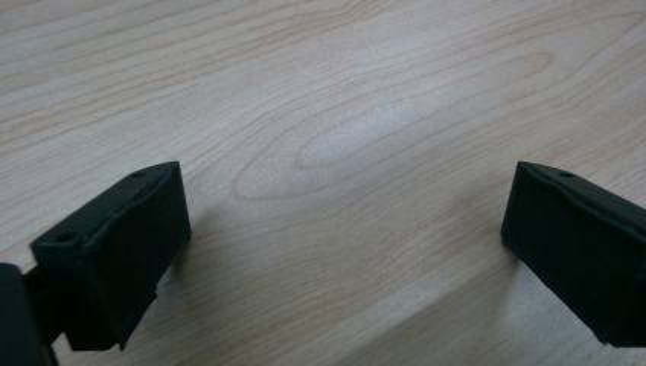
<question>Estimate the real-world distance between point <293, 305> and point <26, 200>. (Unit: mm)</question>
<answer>83 mm</answer>
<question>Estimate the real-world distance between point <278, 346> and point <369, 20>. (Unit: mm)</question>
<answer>117 mm</answer>
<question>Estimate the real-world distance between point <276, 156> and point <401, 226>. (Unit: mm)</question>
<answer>43 mm</answer>
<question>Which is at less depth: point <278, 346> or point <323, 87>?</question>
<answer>point <278, 346></answer>
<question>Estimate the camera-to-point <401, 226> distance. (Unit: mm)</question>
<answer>95 mm</answer>
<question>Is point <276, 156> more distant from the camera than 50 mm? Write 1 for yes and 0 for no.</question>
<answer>1</answer>
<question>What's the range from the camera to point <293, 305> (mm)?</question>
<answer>86 mm</answer>
